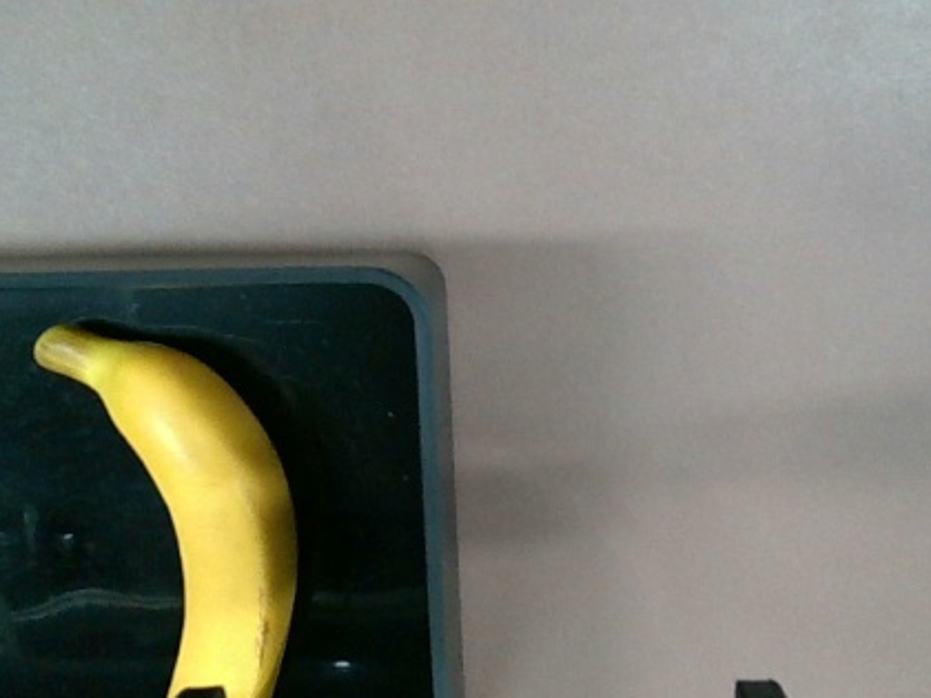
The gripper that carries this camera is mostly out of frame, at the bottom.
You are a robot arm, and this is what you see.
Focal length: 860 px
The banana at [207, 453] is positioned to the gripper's left.
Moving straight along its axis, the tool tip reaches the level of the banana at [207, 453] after 111 mm.
